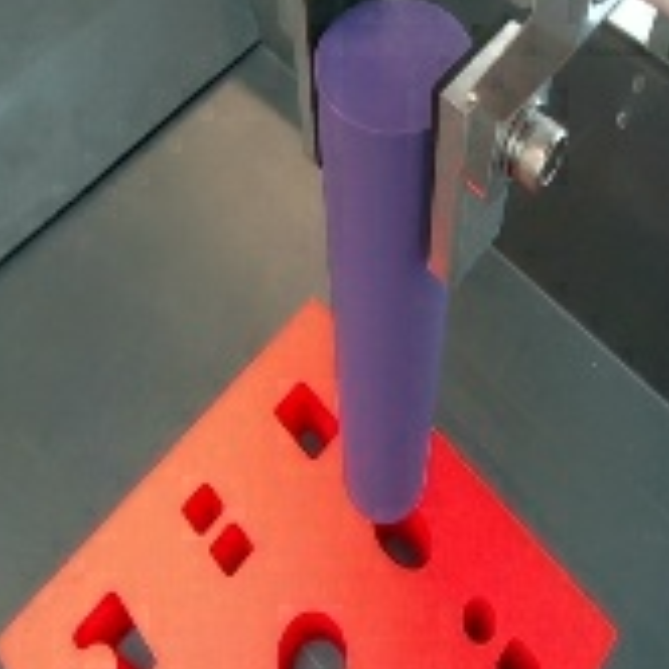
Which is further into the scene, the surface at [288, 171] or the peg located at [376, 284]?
surface at [288, 171]
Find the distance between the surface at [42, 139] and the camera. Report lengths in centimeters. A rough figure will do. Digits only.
50
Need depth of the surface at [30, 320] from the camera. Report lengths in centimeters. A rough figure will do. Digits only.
47
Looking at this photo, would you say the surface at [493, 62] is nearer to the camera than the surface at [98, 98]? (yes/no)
yes
